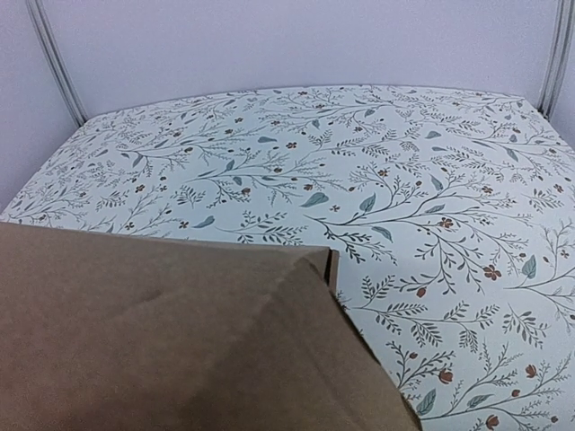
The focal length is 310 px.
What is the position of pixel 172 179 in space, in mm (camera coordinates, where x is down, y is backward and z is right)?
(-51, -427, -171)

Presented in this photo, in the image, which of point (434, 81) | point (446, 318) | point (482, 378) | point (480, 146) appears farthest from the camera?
point (434, 81)

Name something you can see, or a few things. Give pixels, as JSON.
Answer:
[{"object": "lid", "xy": [162, 332]}]

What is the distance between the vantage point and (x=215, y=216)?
0.356 m

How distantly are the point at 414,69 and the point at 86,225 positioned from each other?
647 mm

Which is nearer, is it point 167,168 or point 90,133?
point 167,168

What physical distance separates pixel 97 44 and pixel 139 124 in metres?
0.264

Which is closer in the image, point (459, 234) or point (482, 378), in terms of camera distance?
point (482, 378)

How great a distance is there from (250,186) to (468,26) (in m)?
0.516

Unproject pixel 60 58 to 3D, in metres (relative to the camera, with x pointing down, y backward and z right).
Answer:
(-0.418, -0.593, -0.615)

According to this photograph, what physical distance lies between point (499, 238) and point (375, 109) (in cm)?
31.2

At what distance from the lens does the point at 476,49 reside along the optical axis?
47.1cm

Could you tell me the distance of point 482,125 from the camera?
0.432 m

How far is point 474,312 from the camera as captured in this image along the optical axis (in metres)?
0.227

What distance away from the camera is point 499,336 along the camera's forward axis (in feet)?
0.673

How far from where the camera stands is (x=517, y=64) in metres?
0.464

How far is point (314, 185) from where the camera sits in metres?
0.371

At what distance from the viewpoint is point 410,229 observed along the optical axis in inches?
11.96
